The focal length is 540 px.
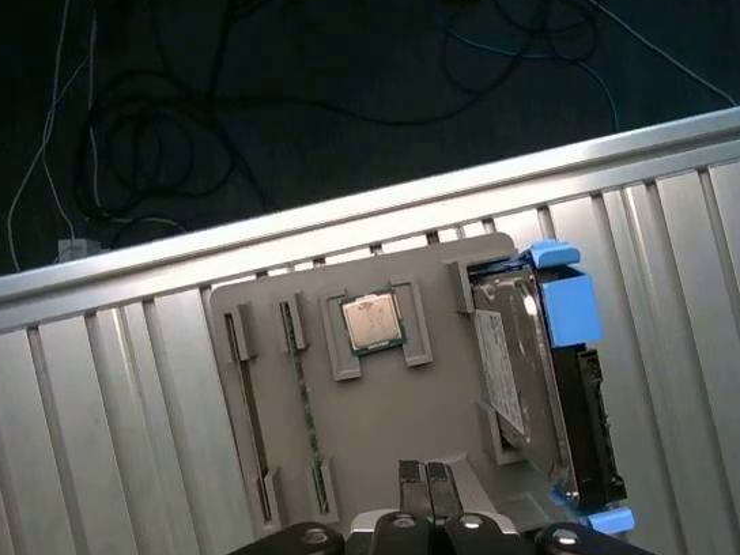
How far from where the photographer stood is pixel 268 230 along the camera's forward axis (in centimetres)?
37.2

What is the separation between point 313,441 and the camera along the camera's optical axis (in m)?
0.35

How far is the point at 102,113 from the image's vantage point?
122.3 cm

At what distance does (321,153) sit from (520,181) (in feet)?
2.92

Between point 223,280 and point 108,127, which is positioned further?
point 108,127

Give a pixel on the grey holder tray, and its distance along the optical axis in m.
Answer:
[363, 490], 0.356 m

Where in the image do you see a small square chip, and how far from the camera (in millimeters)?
[369,323], 349 millimeters

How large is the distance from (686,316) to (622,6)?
44.54 inches

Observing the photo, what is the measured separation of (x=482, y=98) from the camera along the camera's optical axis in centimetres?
121.4

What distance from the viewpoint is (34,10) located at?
4.061ft

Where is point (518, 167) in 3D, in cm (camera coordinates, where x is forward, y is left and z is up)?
(37.2, -10.4, 7.7)

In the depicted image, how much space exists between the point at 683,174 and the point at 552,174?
9.3 cm

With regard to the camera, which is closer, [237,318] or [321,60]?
[237,318]

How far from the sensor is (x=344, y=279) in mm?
361

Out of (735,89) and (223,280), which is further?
(735,89)

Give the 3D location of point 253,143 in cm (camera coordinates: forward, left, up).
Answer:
(121.2, 25.9, 29.9)

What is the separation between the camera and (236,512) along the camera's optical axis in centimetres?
36.5

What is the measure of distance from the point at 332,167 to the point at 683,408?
0.96 m

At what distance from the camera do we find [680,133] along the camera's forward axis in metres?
0.37

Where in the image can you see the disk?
(535, 384)
